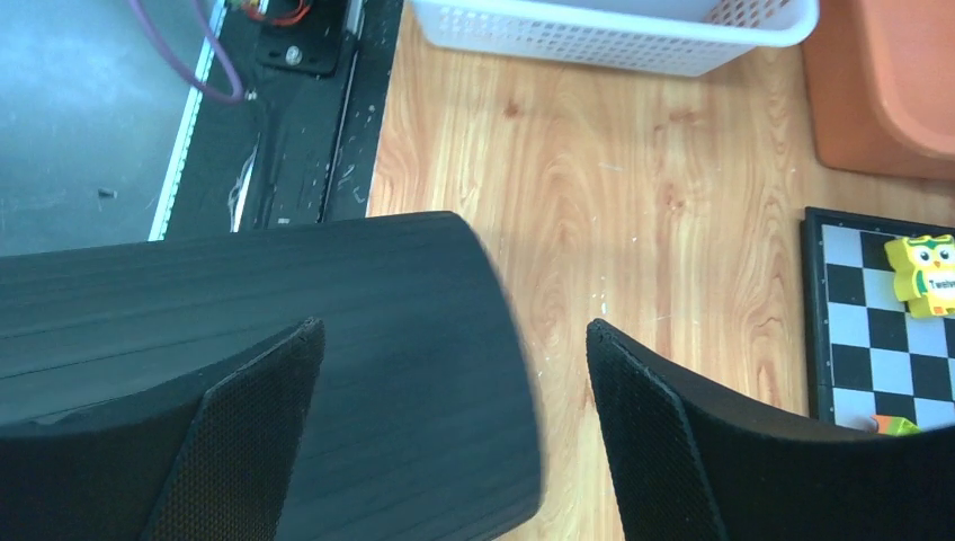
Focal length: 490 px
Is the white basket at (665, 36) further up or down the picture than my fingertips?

Up

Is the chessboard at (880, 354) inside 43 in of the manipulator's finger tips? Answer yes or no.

Yes

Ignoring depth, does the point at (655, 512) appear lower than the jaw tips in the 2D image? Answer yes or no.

Yes

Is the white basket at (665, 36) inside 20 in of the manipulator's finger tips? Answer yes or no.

Yes

